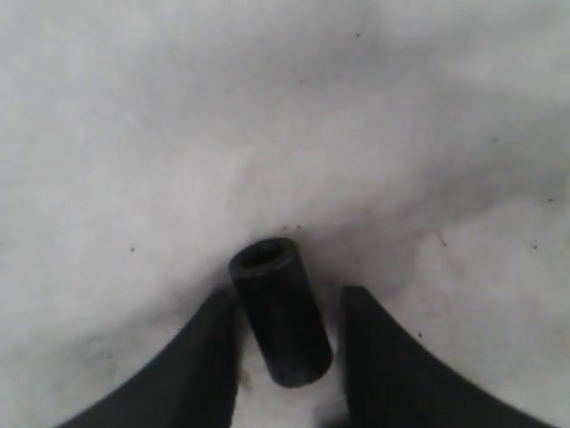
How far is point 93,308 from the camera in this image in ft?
0.41

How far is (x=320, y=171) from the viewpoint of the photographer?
121 mm

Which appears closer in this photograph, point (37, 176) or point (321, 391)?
point (37, 176)

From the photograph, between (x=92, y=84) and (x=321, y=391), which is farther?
(x=321, y=391)

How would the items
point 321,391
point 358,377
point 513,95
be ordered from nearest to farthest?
point 358,377 → point 513,95 → point 321,391

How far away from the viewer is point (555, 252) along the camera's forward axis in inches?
5.38

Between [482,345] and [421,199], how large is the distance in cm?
5.8

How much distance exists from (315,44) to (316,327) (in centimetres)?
7.3

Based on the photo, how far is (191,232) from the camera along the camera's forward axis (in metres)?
0.12

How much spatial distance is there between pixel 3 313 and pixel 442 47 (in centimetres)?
13.8

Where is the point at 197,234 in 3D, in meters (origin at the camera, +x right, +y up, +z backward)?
(-0.025, -0.011, -0.122)

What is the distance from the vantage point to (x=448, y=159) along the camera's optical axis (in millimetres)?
123

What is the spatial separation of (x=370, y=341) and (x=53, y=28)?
98 mm

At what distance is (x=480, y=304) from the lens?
0.14m

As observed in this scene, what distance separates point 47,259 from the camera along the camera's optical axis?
11.9 centimetres

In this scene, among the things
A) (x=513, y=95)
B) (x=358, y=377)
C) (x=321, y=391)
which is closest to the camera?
(x=358, y=377)

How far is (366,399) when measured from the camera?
9.0cm

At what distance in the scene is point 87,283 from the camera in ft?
0.40

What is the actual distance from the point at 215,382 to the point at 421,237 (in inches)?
2.93

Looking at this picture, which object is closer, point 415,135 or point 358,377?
point 358,377

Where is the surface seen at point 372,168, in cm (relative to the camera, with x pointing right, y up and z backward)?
(2.4, 0.7, -12.2)

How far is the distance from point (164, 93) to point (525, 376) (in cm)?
15.0

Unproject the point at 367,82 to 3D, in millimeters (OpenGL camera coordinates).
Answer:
(21, 29, -114)
